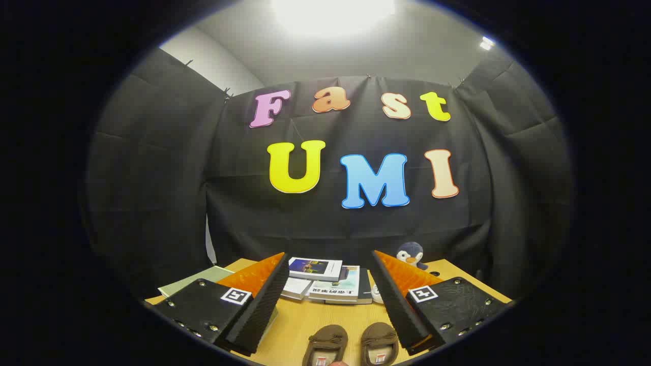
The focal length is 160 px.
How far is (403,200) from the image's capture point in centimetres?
71.0

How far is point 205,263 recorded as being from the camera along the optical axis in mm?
661

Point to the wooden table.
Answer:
(305,320)

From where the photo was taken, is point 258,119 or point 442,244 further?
point 258,119

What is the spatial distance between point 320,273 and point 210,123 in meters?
1.070

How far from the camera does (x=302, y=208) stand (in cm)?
75.4

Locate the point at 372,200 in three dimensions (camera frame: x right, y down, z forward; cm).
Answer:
(18.9, 7.7, 72.5)

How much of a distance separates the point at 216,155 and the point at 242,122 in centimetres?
27.7

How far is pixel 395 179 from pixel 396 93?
58.3 centimetres

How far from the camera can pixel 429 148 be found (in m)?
0.708

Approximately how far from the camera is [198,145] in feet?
2.174

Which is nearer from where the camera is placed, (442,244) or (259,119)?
(442,244)

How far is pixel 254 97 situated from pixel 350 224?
3.388ft

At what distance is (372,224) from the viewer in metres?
0.723

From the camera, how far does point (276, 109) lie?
795mm

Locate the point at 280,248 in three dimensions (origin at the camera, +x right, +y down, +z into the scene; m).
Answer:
(-0.249, 0.369, 0.744)

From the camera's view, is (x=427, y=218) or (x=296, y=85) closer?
(x=427, y=218)

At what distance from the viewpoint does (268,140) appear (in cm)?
78.5

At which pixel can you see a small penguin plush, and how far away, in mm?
(411, 254), 456 mm
